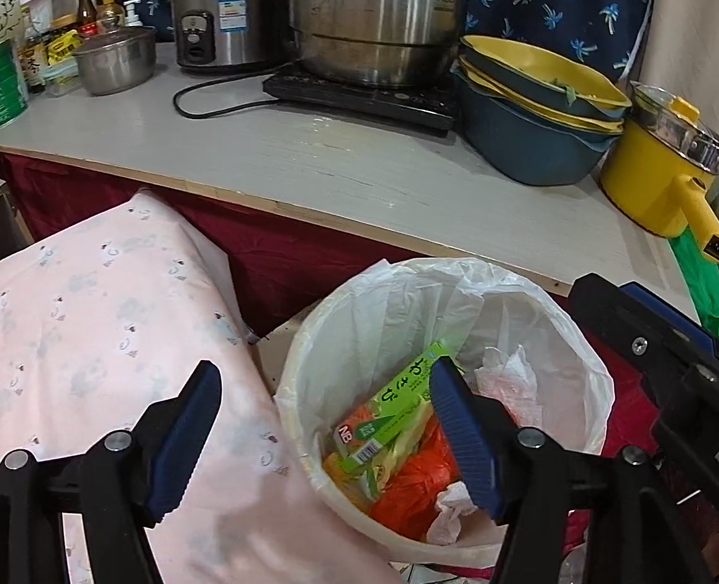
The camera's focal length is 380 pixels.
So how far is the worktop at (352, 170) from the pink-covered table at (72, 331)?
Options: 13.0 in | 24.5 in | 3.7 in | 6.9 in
13.0 in
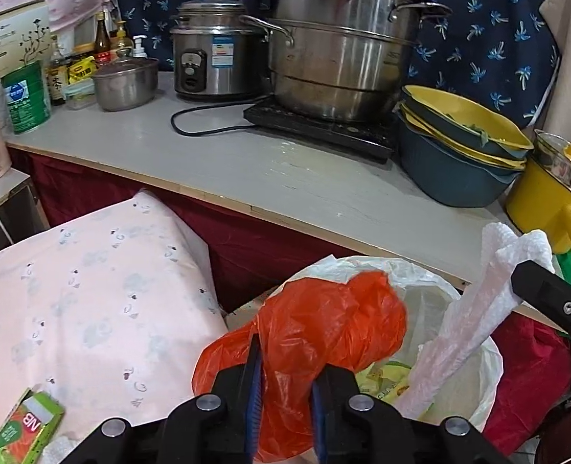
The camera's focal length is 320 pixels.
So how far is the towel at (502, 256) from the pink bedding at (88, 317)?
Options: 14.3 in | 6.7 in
14.3 in
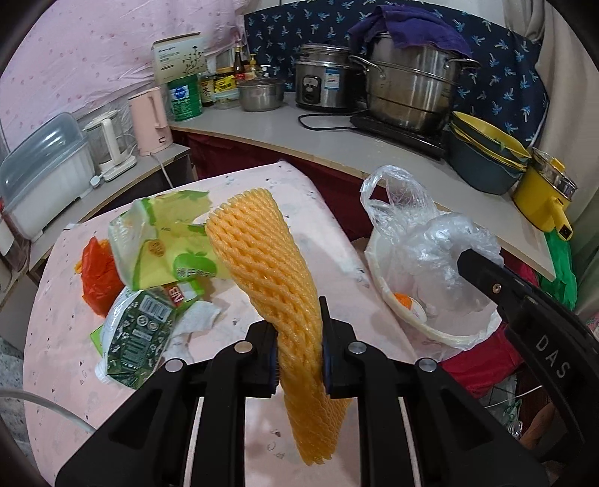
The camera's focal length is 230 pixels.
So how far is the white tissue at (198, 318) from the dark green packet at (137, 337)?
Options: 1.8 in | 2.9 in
2.9 in
